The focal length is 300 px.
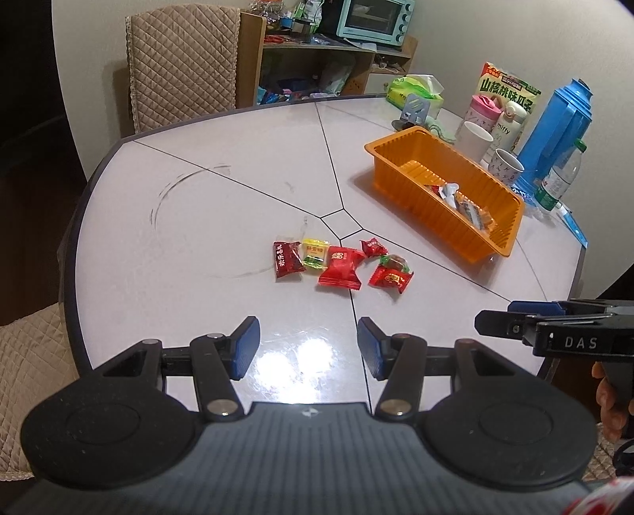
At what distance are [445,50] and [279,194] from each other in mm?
1343

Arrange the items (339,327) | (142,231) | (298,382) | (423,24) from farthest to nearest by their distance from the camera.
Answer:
(423,24) > (142,231) > (339,327) > (298,382)

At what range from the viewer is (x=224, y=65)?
0.96m

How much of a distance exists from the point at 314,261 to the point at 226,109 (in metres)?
1.03

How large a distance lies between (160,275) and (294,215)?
0.648ft

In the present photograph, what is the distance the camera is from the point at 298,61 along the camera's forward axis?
1350 mm

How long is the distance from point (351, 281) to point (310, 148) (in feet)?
0.98

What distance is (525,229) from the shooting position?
521 mm

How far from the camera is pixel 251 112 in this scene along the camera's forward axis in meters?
0.59

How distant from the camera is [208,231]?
36.7 centimetres

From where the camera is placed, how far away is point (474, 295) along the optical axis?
381mm

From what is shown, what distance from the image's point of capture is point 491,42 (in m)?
0.90

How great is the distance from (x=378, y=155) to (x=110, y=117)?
1273mm

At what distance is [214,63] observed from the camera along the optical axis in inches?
36.77

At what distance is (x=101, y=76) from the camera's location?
2.811 feet

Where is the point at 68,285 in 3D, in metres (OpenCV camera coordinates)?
(-0.298, 0.044, 0.275)

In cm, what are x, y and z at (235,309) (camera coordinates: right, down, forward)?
(-8.0, 6.5, 30.8)

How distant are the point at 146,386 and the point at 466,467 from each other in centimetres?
7.4

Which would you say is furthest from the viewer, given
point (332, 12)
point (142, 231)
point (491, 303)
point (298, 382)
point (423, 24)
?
point (423, 24)

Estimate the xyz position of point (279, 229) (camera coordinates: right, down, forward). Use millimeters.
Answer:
(-39, -27, 391)

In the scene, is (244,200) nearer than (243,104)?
Yes

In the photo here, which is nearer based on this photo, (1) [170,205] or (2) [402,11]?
(1) [170,205]

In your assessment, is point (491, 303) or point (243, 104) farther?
point (243, 104)
